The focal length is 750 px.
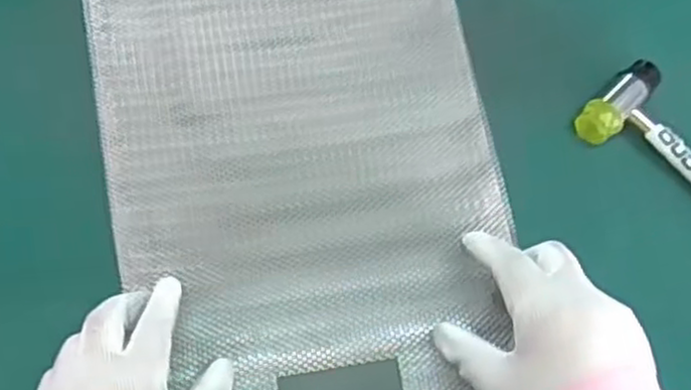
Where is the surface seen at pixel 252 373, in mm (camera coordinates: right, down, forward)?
(-57, 111, 450)

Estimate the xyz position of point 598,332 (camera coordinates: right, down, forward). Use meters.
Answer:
(0.134, 0.074, 0.403)

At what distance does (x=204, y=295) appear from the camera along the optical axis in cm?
46.7

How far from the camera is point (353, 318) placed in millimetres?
472

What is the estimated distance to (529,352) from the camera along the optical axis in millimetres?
411

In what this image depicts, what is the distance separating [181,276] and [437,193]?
0.173 m

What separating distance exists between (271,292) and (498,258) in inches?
5.68

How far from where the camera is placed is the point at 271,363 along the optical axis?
0.455m

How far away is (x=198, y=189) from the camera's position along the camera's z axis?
0.489m

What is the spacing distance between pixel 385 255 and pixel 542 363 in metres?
0.126

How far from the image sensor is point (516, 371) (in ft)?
1.359

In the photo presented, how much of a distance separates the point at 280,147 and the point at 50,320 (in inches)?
8.31

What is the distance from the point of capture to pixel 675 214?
527mm

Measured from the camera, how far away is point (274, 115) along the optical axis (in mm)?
517

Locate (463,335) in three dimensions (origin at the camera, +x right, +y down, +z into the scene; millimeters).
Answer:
(68, 84, 440)

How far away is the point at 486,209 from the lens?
0.485m

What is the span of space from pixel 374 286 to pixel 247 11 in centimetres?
20.8
